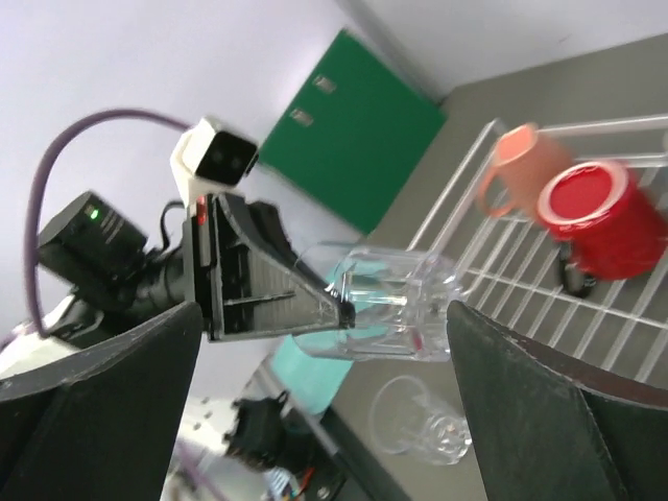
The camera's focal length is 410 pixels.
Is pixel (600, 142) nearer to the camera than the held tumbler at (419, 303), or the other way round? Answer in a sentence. In the depth comparison of the held tumbler at (419, 303) and pixel (600, 142), the closer one is the held tumbler at (419, 303).
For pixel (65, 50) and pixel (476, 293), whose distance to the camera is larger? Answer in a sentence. Between pixel (65, 50) and pixel (476, 293), the one lying at greater depth is pixel (65, 50).
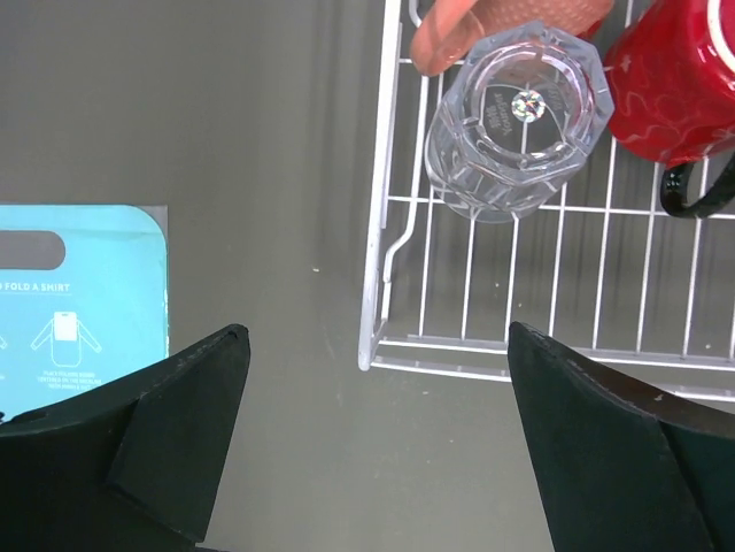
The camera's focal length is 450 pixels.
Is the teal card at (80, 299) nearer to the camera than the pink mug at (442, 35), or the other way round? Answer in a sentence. In the depth comparison of the pink mug at (442, 35) and the teal card at (80, 299), the closer one is the pink mug.
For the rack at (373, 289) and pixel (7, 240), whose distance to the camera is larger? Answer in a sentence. Between the rack at (373, 289) and pixel (7, 240), the one lying at greater depth is pixel (7, 240).
